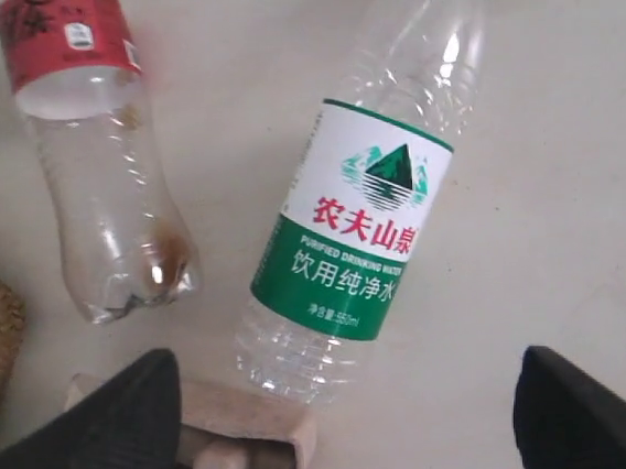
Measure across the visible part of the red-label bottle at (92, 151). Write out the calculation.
True size ≈ 6.2 cm
Edges: (42, 166), (153, 133)
Size in the image = √((153 − 42)² + (166 − 133)²) = 116 px
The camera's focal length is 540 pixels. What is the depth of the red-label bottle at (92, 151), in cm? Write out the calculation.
Depth = focal length × true size ÷ size in the image = 540 × 6.2 ÷ 116 = 28.9 cm
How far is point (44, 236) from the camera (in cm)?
32.4
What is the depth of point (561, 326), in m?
0.253
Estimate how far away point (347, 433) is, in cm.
28.0
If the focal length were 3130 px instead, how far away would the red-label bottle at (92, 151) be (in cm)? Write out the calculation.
Depth = focal length × true size ÷ size in the image = 3130 × 6.2 ÷ 116 = 167.3 cm
